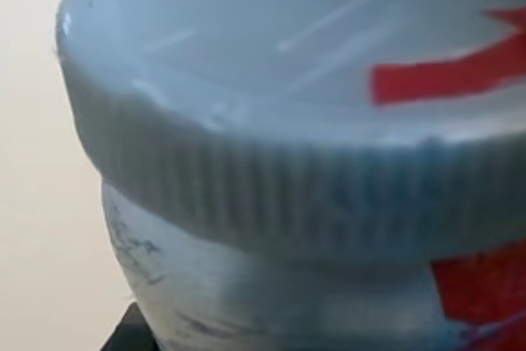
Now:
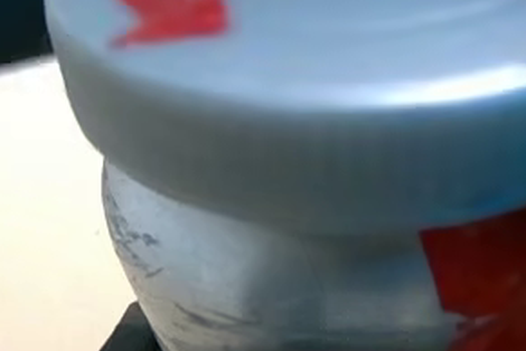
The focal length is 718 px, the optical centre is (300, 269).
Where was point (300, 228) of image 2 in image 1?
moved
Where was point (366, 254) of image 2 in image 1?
moved
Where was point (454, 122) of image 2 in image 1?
moved
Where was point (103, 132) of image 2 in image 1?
on the gripper
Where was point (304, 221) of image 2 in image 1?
moved
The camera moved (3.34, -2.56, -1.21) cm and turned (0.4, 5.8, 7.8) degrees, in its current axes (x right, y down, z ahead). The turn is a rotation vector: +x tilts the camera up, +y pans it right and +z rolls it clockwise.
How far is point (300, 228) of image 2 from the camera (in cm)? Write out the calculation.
In image 1: it moved, so can't triangulate
Estimated depth ≈ 6.1 cm
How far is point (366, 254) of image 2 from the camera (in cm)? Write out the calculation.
In image 1: it moved, so can't triangulate
Estimated depth ≈ 6.3 cm
